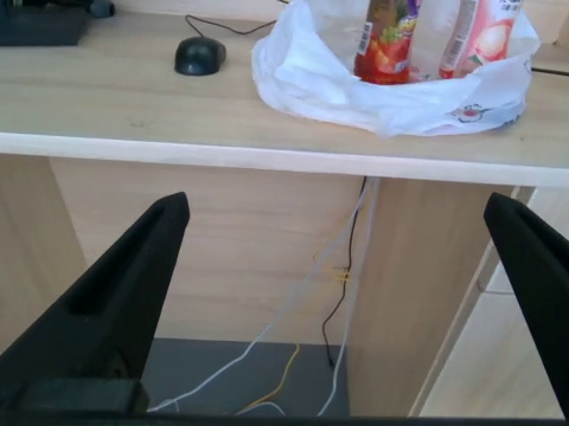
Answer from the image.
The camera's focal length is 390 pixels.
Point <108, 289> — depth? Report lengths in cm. approx. 9.3 cm
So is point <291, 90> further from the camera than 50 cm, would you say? nope
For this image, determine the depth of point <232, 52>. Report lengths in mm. approx. 540 mm
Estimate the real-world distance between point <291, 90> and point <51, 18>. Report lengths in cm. approx. 47.4 cm
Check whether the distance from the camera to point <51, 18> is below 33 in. yep
